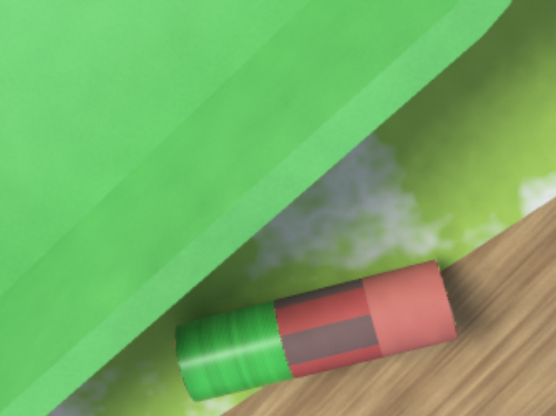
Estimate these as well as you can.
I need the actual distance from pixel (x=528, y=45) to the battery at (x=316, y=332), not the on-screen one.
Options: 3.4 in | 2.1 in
3.4 in
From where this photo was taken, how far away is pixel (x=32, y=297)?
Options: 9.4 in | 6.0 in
9.4 in
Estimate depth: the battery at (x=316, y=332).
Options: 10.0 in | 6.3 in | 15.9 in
10.0 in
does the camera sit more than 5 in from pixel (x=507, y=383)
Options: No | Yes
Yes
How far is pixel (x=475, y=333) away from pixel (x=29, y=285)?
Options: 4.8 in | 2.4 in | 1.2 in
4.8 in
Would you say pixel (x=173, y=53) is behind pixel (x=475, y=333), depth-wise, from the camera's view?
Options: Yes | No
No
